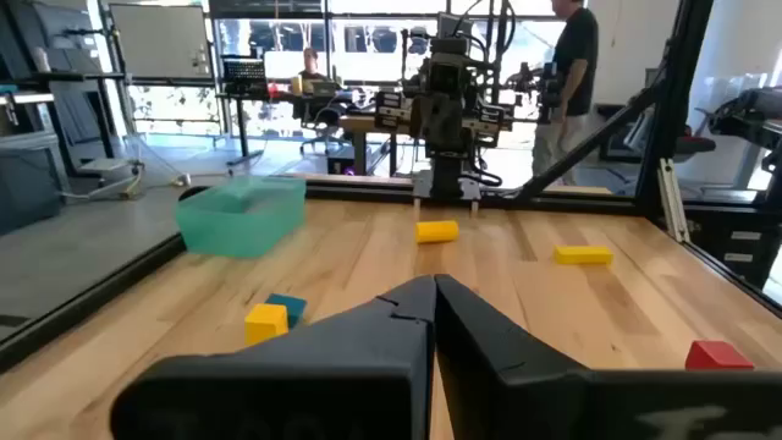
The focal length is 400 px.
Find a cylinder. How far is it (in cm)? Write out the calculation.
Position in the image: (433, 231)
Opposite edges: (416, 233), (458, 230)
Apparent size = √((458 − 416)² + (233 − 230)²) = 42 px
Physical size ≈ 6.5 cm
Distance = focal length × physical size / apparent size = 400 × 6.5 / 42 = 61.9 cm
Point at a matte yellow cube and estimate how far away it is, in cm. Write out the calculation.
Position in the image: (568, 254)
Opposite edges: (555, 254), (612, 254)
Apparent size = 612 − 555 = 57 px
Physical size ≈ 7.7 cm
Distance = focal length × physical size / apparent size = 400 × 7.7 / 57 = 54.0 cm
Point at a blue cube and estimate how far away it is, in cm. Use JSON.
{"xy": [295, 304], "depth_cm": 39.9}
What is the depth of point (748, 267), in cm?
70.6
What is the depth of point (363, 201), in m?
0.78
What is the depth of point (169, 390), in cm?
3.5
